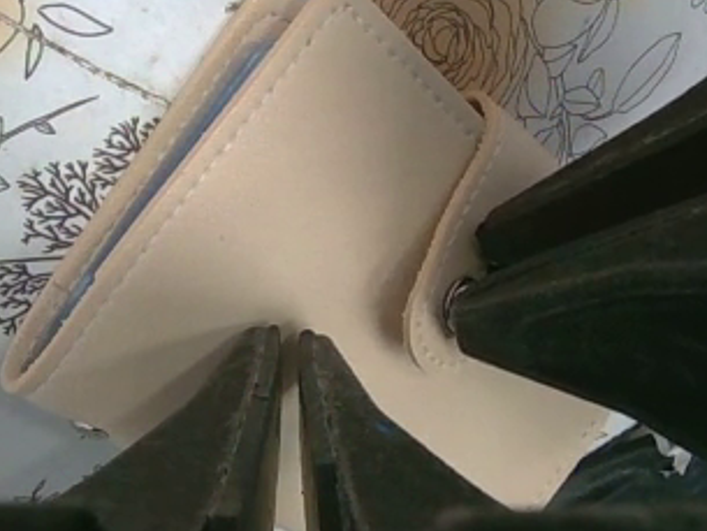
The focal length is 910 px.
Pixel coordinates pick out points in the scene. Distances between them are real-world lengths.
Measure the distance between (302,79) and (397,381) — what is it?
58mm

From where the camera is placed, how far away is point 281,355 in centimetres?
15.0

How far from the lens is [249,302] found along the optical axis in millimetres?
144

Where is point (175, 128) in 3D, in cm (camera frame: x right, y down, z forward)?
(-2.8, -2.2, 14.2)

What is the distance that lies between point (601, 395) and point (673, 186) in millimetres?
32

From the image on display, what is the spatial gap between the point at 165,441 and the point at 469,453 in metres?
0.094

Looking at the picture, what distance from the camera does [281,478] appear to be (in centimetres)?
16.5

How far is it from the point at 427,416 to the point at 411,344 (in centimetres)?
1.9

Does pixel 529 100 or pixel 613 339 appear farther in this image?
pixel 529 100

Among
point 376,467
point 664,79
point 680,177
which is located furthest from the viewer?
point 664,79

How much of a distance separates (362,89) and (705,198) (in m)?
0.056

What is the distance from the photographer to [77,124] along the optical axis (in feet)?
0.444

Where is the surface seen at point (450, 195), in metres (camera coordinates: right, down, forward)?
(0.016, -0.012, 0.155)

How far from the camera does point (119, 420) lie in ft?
0.462

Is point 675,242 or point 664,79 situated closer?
point 675,242

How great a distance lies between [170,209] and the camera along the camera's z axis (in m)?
0.133

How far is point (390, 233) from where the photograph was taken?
152 mm

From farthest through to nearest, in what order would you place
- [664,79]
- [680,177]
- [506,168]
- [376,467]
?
1. [664,79]
2. [506,168]
3. [680,177]
4. [376,467]

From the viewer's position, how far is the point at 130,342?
0.449 ft

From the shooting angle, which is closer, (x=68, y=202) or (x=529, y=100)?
(x=68, y=202)

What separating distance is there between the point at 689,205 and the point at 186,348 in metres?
0.076

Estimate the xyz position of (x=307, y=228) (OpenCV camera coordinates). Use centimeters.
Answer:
(-0.8, -0.6, 14.4)

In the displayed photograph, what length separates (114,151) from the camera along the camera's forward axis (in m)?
0.140
